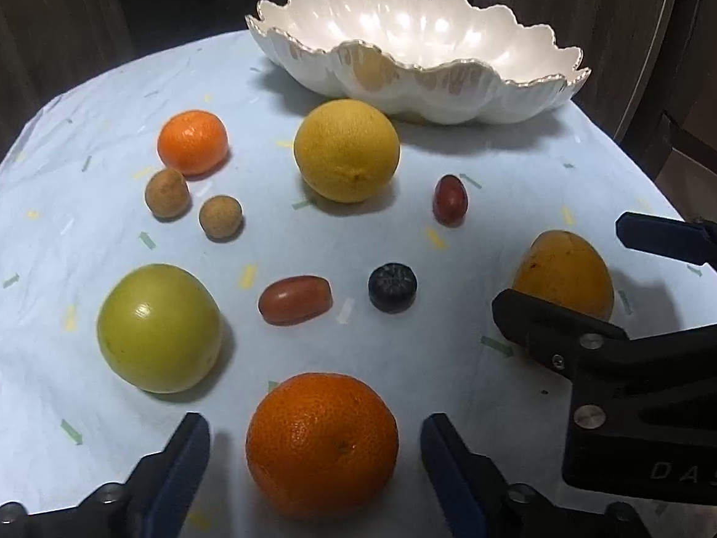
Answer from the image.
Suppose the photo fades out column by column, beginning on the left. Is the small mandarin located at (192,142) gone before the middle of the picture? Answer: yes
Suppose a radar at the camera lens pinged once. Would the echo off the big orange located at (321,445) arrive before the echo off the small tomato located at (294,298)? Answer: yes
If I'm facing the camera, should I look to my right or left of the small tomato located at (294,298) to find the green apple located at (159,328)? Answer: right
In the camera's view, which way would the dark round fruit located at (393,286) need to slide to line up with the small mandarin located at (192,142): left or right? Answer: left
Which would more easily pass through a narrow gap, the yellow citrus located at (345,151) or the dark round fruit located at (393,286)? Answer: the dark round fruit
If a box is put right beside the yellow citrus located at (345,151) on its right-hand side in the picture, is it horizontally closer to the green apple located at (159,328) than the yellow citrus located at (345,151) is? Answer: no
